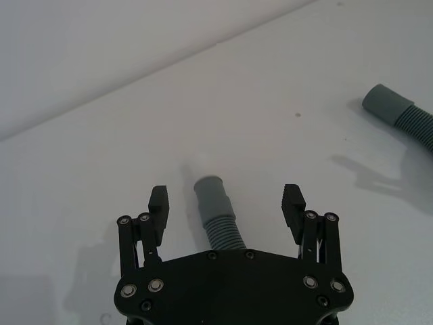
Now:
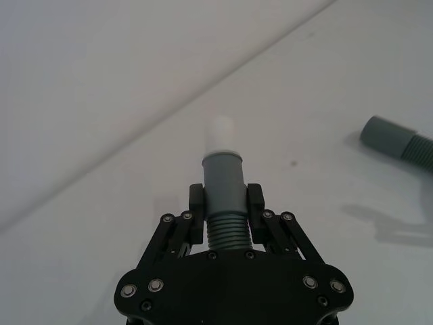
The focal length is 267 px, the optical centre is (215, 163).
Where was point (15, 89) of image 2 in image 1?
out of view
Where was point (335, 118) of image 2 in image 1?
[343, 84]
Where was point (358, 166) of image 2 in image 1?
[354, 128]
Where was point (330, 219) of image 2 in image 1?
[321, 164]
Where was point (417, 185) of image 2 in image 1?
[403, 150]
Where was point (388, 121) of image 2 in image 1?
[390, 91]
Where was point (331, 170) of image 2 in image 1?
[330, 127]
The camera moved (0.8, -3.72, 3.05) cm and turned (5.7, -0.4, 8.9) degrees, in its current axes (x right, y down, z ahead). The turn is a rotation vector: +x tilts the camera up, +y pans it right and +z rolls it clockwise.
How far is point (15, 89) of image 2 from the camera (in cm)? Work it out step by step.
Same point in image 1: out of view, so can't triangulate
Estimated depth ~ 19.4 cm
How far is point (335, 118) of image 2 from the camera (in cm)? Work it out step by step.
Same point in image 1: (343, 84)
Lens distortion: small
Without the rotation = (343, 84) rotated by (-5.7, 0.4, -8.9) degrees = (330, 94)
Disparity in y = 94 - 118 = -24 px
Pixels from centre = 94 - 163 = -69 px
Depth = (focal length * move down - pixels from centre * move ahead) / disparity = (267 * (-3.72) - (-69) * 3.05) / (-24) = (-993.24 - (-210.45)) / (-24) = -782.79 / (-24) = 32.6 cm
